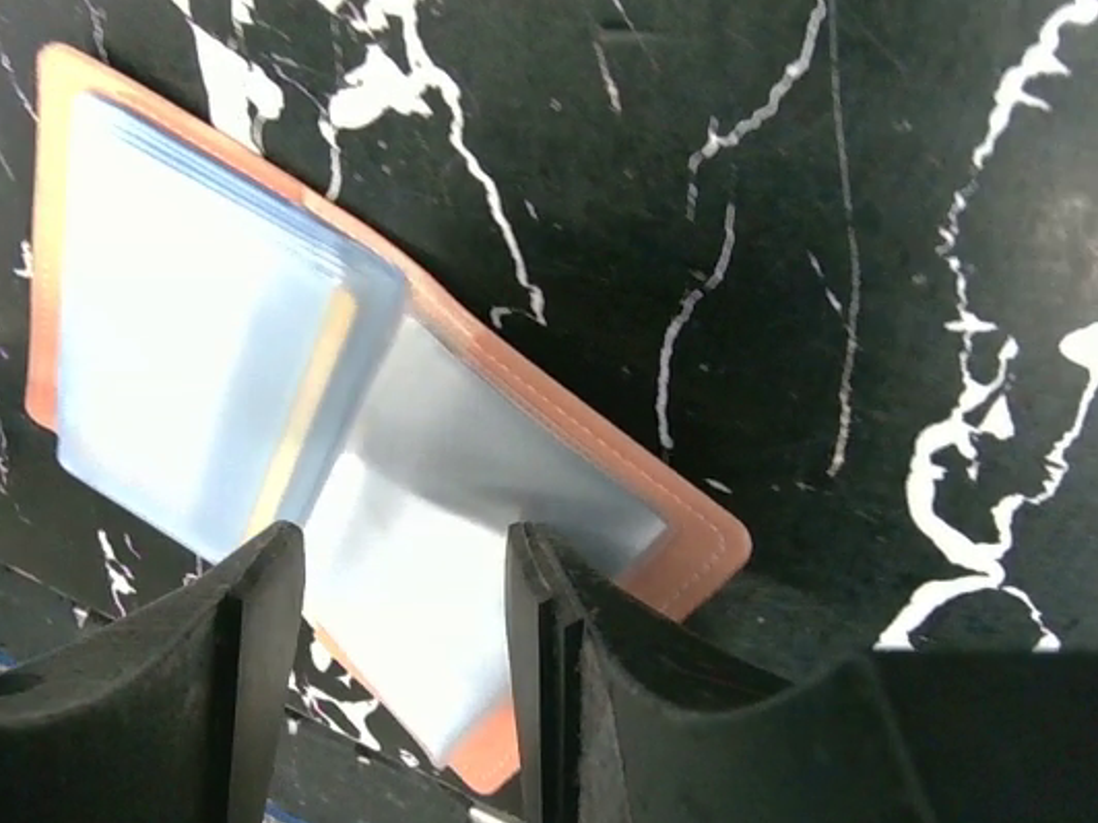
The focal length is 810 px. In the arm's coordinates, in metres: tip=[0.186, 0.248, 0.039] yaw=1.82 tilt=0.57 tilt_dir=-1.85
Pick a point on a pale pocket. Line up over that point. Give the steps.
Pale pocket: at (469, 489)
Going straight down, the gripper lands at: (433, 501)
Gap right in the picture ≈ 0.008 m
Gap up in the picture ≈ 0.005 m
Picture right, in the arm's axes = (cos(yaw), sin(yaw)) = (cos(1.82), sin(1.82)) = (-0.247, 0.969)
Picture up, in the arm's axes = (-sin(yaw), cos(yaw)) = (-0.969, -0.247)
Move = gap right × picture right + gap up × picture up = 0.008 × (-0.247, 0.969) + 0.005 × (-0.969, -0.247) = (-0.007, 0.007) m
Goal = tip + move = (0.186, 0.248) + (-0.007, 0.007) = (0.179, 0.255) m
Distance to move = √((-0.007)² + 0.007²) = 0.010 m
Lined up already (within 0.02 m)? 0.010 < 0.02, so yes
